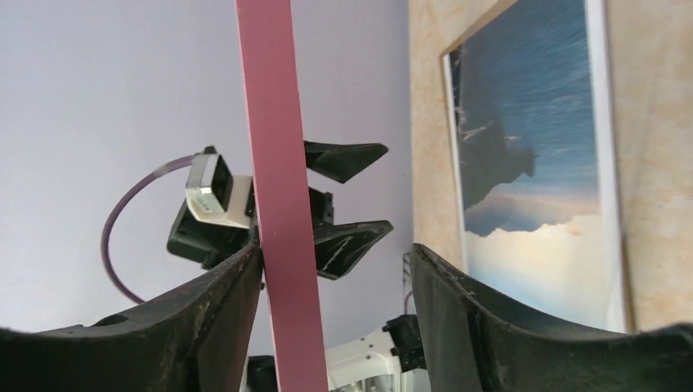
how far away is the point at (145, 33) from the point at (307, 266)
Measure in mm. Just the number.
775

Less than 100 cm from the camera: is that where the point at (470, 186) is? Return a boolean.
true

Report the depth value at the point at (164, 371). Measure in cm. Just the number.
6.3

